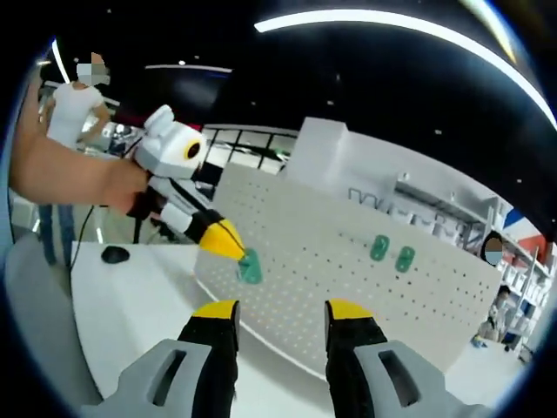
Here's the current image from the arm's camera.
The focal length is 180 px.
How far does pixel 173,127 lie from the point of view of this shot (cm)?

Its depth is about 16.7 centimetres.

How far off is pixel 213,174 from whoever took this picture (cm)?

276.9 centimetres from the camera.

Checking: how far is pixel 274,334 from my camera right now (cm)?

About 35.4 centimetres.

